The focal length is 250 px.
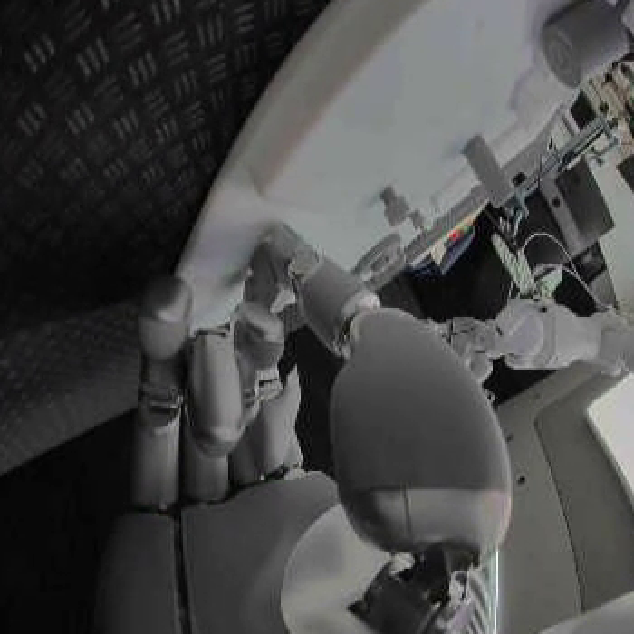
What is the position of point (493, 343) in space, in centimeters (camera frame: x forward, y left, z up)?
(38.2, -32.6, -3.4)

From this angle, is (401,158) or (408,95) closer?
(408,95)

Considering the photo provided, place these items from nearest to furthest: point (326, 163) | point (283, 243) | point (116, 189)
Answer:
point (116, 189)
point (326, 163)
point (283, 243)

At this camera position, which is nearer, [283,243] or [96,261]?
[96,261]

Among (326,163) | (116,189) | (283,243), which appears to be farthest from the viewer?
(283,243)

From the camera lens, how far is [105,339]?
94mm

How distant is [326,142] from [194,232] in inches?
2.05

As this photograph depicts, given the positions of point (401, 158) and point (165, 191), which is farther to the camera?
point (401, 158)

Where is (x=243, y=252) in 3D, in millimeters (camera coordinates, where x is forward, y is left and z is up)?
(111, 34, 25)

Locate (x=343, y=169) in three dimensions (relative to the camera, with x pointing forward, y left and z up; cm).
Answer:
(8.0, -0.9, 4.1)

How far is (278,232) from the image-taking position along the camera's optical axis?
112 mm

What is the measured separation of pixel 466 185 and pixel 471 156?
17.0cm

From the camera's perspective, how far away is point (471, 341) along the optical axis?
41.7 cm

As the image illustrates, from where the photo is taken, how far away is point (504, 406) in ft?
7.88

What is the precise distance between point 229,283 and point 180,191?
6.2 centimetres

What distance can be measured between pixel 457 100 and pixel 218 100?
0.293 feet

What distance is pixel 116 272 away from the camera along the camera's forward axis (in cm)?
7.2

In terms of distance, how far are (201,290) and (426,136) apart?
0.12m

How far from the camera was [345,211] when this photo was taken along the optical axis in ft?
0.36

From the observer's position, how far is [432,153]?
0.353 feet

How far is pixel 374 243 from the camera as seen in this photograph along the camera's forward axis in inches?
9.69

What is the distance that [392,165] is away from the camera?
0.10 meters

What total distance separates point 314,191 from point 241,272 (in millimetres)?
63
